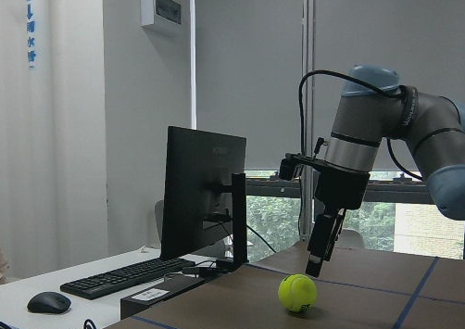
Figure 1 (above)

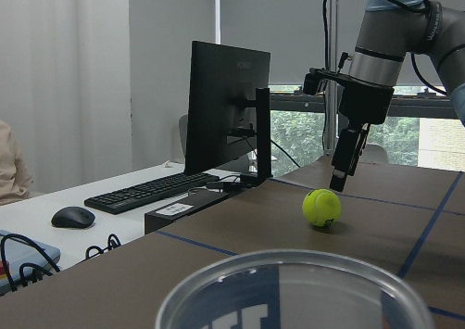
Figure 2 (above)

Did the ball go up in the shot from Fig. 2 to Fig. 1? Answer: No.
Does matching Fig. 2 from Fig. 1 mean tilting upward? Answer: No.
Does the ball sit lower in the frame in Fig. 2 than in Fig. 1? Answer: No.
